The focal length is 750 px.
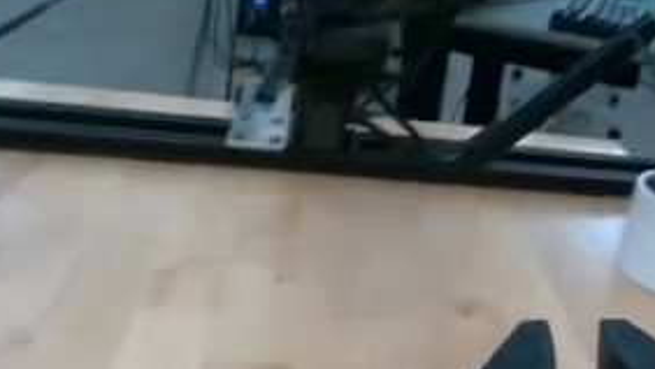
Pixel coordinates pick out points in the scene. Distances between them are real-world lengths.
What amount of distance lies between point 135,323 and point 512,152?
1.430 feet

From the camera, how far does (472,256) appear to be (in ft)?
1.968

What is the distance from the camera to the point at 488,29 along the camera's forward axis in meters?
1.193

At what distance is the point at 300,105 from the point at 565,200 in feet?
0.891

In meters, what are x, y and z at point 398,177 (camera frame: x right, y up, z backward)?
(0.071, 0.007, -0.732)

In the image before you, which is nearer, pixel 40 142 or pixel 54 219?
pixel 54 219

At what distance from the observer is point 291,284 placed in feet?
1.795

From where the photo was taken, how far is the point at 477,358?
47.2cm

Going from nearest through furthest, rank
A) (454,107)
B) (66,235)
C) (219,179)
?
(66,235), (219,179), (454,107)

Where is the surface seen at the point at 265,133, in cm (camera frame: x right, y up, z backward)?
(-5.4, 4.9, -75.7)

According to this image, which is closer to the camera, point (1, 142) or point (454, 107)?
point (1, 142)

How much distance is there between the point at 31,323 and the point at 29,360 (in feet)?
0.123

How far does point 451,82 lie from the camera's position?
4.191ft

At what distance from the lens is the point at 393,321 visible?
0.509m

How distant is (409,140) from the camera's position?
30.49 inches

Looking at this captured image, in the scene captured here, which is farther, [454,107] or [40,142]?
[454,107]

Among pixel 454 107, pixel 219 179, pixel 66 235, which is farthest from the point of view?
pixel 454 107

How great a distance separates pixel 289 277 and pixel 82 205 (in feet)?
0.610

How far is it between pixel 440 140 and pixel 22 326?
1.437ft

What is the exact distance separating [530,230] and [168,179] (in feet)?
1.039

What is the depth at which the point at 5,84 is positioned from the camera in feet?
2.771

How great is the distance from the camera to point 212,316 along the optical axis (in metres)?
0.502

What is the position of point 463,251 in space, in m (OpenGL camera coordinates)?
(0.112, -0.055, -0.607)
